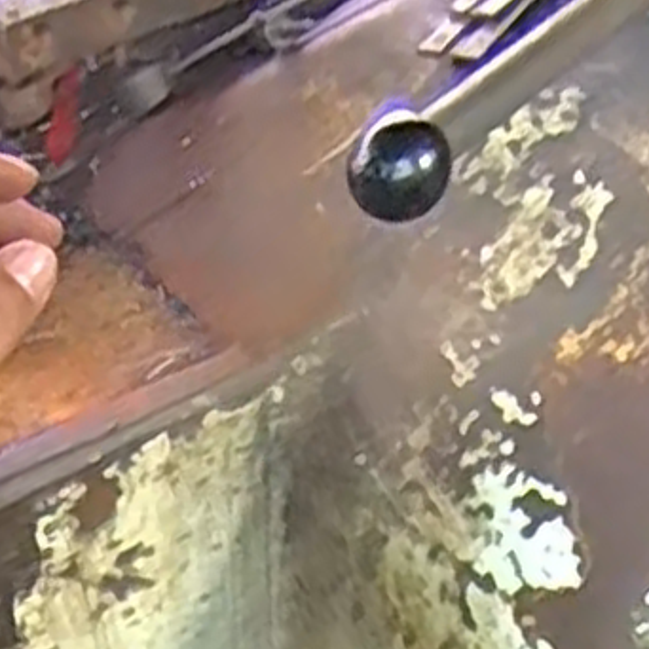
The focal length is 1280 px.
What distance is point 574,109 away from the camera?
439 millimetres

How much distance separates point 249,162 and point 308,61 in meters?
0.05

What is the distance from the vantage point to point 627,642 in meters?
0.35

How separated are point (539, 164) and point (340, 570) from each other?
0.15m

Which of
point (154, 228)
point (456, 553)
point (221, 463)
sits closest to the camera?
point (456, 553)

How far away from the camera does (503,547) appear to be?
0.38m

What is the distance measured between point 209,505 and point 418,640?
8.4 centimetres

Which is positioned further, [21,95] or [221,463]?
[21,95]

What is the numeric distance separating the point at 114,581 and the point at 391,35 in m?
0.23

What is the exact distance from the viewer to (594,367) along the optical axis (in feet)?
1.25

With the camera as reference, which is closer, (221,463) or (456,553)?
(456,553)

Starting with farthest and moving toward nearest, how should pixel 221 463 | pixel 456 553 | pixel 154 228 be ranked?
pixel 154 228
pixel 221 463
pixel 456 553

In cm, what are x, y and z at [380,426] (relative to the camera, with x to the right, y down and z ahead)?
(1.8, 3.3, 41.2)

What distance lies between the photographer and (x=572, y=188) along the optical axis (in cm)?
41.6

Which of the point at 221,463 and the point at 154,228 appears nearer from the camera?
the point at 221,463

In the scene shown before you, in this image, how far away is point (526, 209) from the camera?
0.42 meters

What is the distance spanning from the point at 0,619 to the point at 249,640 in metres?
0.12

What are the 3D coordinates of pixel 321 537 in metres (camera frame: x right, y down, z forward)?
(-0.001, 0.075, 0.447)

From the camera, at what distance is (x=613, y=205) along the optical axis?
0.41 metres

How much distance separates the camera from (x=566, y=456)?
14.59 inches

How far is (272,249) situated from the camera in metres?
0.45

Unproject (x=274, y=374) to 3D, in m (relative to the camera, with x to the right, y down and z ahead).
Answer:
(-0.017, 0.017, 0.429)

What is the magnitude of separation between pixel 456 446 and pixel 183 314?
11.4 centimetres
